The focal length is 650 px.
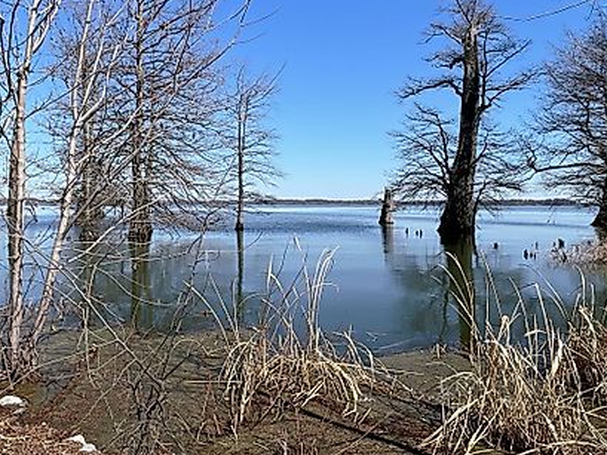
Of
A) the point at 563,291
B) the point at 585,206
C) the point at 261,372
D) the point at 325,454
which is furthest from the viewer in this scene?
the point at 585,206

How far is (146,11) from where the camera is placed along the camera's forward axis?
14.7 feet

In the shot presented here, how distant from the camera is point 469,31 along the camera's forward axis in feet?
57.3

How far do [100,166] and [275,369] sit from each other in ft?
5.54

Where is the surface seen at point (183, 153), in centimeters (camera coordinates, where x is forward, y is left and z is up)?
(1206, 220, 137)

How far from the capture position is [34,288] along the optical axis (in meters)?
4.15

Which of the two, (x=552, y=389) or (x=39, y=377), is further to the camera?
(x=39, y=377)

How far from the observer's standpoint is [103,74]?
13.5 feet

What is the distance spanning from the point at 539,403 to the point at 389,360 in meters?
1.91

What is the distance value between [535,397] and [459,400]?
0.36 m

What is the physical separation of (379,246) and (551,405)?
11.3 m

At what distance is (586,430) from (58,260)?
2.78 meters

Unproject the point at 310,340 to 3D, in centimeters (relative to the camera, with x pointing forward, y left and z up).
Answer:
(358, -4, -61)

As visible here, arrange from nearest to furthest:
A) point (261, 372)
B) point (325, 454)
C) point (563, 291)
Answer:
point (325, 454) < point (261, 372) < point (563, 291)

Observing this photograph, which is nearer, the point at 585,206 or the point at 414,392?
the point at 414,392

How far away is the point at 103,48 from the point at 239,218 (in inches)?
529

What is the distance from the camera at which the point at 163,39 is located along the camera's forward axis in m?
4.83

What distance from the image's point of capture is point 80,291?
11.3 ft

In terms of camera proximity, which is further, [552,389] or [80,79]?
[80,79]

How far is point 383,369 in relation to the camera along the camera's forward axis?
3.91m

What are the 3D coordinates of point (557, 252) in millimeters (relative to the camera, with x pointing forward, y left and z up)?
(10914, -4302, -423)

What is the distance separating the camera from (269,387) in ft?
11.2

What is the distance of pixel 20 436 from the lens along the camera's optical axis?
2.96 metres
